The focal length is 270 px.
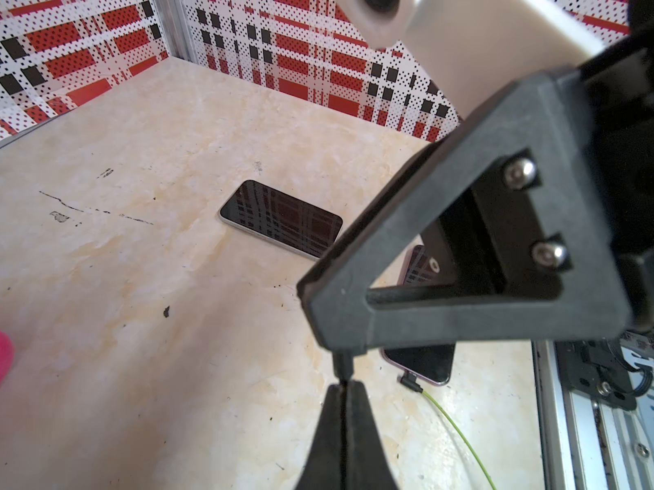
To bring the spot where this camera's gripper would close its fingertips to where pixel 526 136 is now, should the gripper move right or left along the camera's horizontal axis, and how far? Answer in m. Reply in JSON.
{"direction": "right", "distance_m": 0.042}

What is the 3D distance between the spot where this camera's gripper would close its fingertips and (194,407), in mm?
206

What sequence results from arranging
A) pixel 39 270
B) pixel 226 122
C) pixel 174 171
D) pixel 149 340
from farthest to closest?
pixel 226 122 → pixel 174 171 → pixel 39 270 → pixel 149 340

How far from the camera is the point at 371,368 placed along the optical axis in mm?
272

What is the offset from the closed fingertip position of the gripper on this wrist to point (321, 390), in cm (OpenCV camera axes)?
(-1.0, 7.6, 16.2)

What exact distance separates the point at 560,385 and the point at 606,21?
1.499ft

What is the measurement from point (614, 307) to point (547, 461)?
0.914 ft

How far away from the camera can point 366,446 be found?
67 millimetres

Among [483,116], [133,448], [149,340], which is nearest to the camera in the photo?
[483,116]

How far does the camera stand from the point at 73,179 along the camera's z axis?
0.375 meters

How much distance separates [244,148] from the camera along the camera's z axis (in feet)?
1.449

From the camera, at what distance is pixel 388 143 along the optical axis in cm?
48.6

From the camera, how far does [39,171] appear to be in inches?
14.89

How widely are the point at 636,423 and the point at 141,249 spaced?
54.5 centimetres

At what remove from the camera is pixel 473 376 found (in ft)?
0.896

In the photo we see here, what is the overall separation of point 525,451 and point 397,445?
11.9 centimetres

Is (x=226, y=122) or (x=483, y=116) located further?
(x=226, y=122)

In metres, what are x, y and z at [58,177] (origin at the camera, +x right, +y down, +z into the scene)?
(-0.344, -0.082, 0.376)

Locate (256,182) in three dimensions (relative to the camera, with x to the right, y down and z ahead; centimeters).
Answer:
(-9.6, -8.1, 38.8)

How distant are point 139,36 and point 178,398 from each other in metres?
0.618

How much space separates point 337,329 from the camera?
0.070 m

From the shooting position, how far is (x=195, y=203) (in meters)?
0.372

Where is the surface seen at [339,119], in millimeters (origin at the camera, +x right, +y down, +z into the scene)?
(26, -222, 515)

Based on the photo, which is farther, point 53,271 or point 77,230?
point 77,230

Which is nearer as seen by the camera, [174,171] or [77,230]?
[77,230]

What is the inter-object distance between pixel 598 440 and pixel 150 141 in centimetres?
64.3

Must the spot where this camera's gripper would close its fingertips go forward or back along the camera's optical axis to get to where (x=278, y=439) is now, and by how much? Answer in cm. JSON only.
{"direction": "forward", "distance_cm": 13.9}
